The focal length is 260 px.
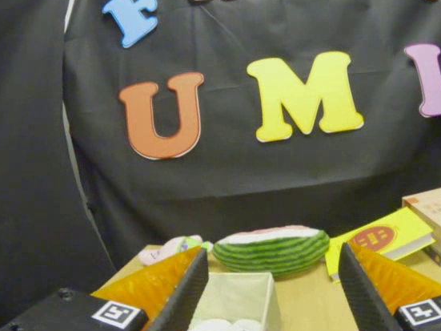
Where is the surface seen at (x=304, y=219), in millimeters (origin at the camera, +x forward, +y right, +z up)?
(792, 266, -205)

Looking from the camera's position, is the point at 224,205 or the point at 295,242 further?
the point at 224,205

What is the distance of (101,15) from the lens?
0.844m

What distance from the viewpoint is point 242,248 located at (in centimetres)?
54.4

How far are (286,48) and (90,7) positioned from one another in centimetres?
95.0

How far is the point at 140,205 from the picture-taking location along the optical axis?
35.06 inches

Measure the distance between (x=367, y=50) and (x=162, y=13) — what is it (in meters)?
0.763

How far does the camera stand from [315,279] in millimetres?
540

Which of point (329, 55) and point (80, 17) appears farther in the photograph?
point (80, 17)

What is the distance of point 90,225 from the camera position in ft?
3.123

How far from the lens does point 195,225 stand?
0.863m

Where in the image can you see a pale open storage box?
(265, 303)

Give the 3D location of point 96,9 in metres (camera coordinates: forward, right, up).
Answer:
(0.846, -0.615, 0.759)

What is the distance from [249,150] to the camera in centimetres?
80.0

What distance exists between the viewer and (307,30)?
0.714m

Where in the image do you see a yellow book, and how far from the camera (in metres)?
(380, 233), 0.545 metres

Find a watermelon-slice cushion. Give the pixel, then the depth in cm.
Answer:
[272,248], 52.9 cm

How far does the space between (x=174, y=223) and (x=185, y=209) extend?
0.078 meters

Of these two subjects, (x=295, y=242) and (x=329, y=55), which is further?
(x=329, y=55)

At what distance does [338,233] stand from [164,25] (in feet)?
3.454
